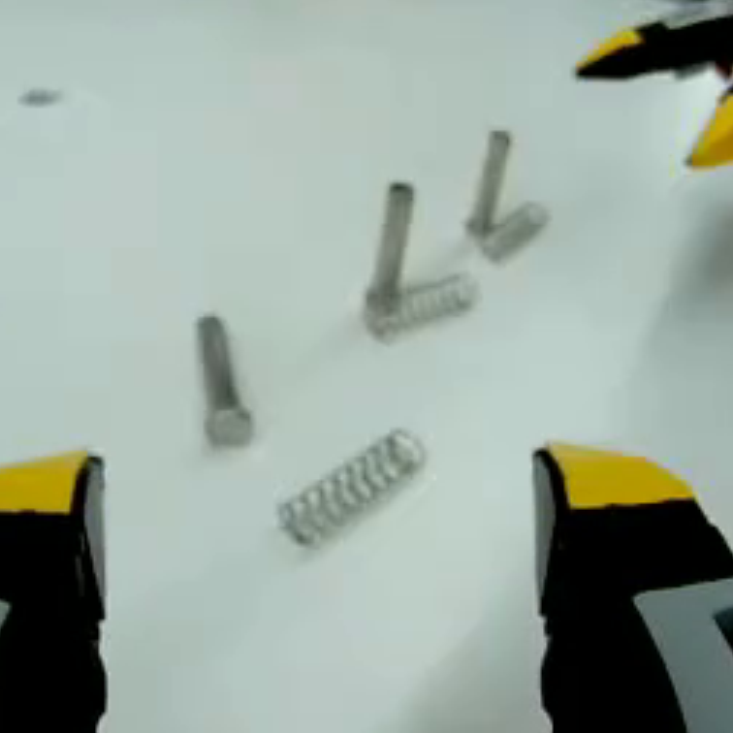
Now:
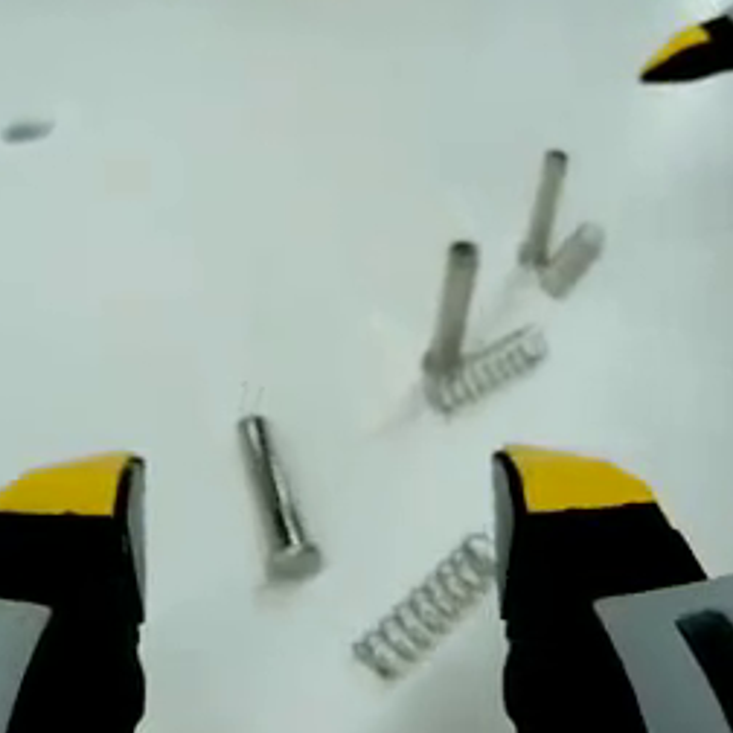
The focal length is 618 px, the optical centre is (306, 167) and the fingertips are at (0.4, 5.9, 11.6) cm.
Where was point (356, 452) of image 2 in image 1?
[298, 360]
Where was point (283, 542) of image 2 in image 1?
[221, 406]
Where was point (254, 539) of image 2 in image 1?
[199, 407]
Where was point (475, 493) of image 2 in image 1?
[399, 401]
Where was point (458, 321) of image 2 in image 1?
[395, 257]
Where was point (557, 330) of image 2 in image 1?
[491, 285]
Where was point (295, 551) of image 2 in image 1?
[229, 412]
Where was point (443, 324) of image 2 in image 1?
[382, 260]
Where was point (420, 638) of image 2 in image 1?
[336, 516]
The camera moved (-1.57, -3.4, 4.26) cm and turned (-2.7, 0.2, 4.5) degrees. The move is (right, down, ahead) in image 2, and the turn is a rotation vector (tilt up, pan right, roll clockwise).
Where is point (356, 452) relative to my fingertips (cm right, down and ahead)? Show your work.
Match in image 1: (298, 360)
Lens distortion: too large to triangulate
Depth ≈ 19.6 cm
Right of the camera ≈ 1.7 cm
Down from the camera ≈ 9.8 cm
From the fingertips = (right, down, depth) − fingertips = (1.7, 9.8, 19.6) − (0.4, 5.9, 11.6) = (1.3, 3.9, 8.0) cm
Between the fingers? no
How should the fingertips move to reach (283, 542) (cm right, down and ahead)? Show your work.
Match in image 1: (221, 406)
Lens distortion: too large to triangulate
Depth ≈ 16.0 cm
Right of the camera ≈ -0.7 cm
Down from the camera ≈ 11.2 cm
From the fingertips = (right, down, depth) − fingertips = (-0.7, 11.2, 16.0) − (0.4, 5.9, 11.6) = (-1.1, 5.3, 4.4) cm
Between the fingers? no
